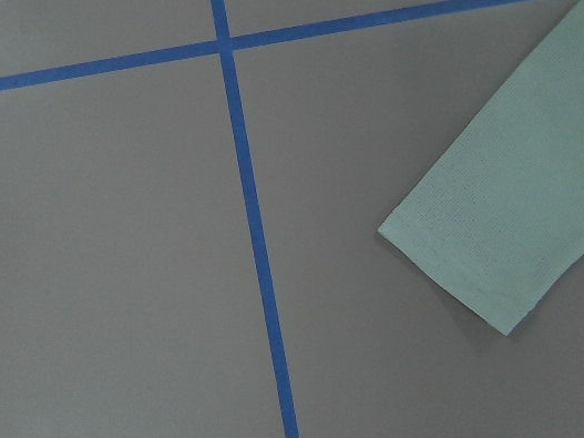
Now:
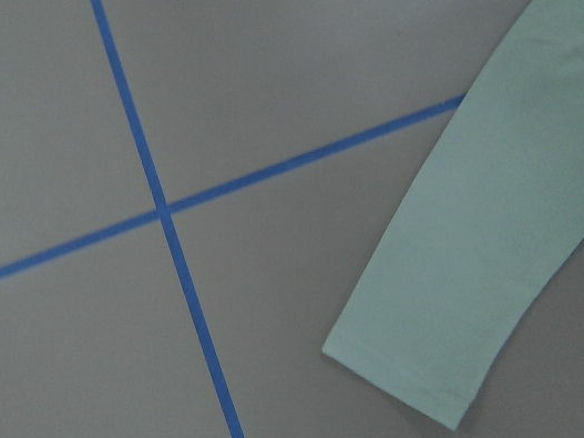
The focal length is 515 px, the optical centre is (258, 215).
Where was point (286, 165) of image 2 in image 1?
[376, 15]
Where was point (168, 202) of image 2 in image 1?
[232, 36]
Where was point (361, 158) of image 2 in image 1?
[465, 23]
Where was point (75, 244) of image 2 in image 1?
[118, 63]
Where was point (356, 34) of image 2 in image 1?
out of view
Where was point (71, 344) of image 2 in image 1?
[99, 174]
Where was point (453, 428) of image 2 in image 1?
[505, 334]
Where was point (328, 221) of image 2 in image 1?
[413, 89]
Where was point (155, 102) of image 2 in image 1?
out of view
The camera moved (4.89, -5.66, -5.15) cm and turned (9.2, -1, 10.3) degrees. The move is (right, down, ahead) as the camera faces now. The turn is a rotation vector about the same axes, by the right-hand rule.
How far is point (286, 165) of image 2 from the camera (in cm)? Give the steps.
Same point in image 1: (376, 15)
Lens distortion: small
With the camera's turn undone = (376, 15) rotated by (-9.2, 1, -10.3) degrees = (351, 87)
Shift in y = 87 − 165 = -78 px
Pixels from centre = 87 − 215 = -128 px
Depth = (focal length × move down − pixels from centre × move ahead) ÷ shift = (515 × (-5.66) − (-128) × (-5.15)) ÷ (-78) = (-2914.9 − 659.2) ÷ (-78) = -3574.1 ÷ (-78) = 45.8 cm
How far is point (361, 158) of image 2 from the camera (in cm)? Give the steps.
Same point in image 1: (465, 23)
Lens distortion: small
With the camera's turn undone = (465, 23) rotated by (-9.2, 1, -10.3) degrees = (436, 79)
Shift in y = 79 − 158 = -79 px
Pixels from centre = 79 − 215 = -136 px
Depth = (focal length × move down − pixels from centre × move ahead) ÷ shift = (515 × (-5.66) − (-136) × (-5.15)) ÷ (-79) = (-2914.9 − 700.4) ÷ (-79) = -3615.3 ÷ (-79) = 45.8 cm
